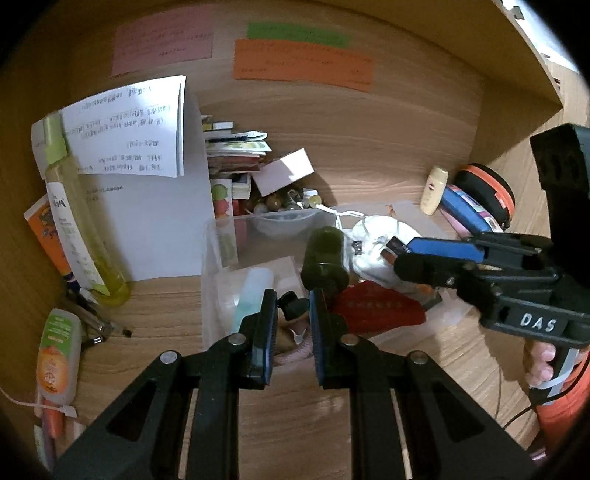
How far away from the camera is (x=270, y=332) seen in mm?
84

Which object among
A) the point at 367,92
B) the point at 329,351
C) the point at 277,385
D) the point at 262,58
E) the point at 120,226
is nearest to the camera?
the point at 329,351

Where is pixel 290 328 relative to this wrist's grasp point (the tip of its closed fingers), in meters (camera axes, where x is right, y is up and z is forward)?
(-0.003, -0.031, 0.029)

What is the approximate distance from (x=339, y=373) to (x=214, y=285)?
0.406 ft

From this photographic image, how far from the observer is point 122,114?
0.106 metres

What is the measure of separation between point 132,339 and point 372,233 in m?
0.263

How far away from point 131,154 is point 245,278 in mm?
129

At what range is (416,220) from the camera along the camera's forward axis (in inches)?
10.38

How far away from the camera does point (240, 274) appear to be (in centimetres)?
17.2

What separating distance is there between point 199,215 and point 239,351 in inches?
6.80

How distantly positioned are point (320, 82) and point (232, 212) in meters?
0.224

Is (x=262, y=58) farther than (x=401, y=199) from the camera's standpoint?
No

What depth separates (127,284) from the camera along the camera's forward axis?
226mm

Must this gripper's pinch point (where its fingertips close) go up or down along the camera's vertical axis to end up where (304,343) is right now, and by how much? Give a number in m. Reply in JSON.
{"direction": "down", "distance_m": 0.046}

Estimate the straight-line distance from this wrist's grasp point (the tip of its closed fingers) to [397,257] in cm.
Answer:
6.9

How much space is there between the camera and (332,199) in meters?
0.392

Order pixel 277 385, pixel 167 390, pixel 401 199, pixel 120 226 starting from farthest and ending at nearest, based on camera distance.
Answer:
pixel 401 199 → pixel 120 226 → pixel 277 385 → pixel 167 390

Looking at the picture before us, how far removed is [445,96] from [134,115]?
0.490 m

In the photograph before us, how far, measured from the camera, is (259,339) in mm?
79

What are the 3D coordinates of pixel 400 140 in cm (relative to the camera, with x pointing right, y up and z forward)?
(19.1, 18.0, 35.3)

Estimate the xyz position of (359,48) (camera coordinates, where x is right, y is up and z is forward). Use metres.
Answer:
(0.096, 0.285, 0.240)

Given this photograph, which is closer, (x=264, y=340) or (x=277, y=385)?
(x=264, y=340)

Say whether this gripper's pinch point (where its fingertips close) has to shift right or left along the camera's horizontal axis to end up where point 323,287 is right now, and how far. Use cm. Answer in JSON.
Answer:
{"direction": "right", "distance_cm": 2.2}

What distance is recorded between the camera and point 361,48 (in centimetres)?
24.0

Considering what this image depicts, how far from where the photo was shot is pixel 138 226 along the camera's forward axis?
200 mm

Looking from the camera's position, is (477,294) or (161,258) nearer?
(477,294)

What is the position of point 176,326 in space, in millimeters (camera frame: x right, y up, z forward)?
(-121, -89, 197)
